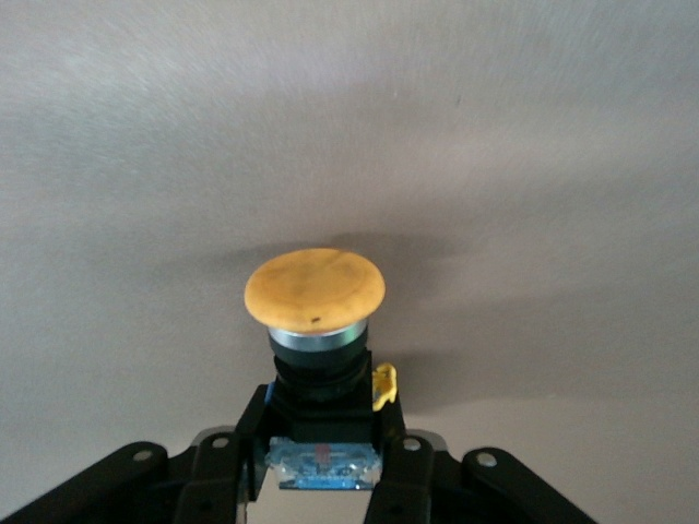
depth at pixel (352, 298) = 4 in
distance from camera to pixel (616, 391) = 6 in
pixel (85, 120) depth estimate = 5 in
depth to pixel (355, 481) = 5 in
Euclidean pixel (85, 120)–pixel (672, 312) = 8 in
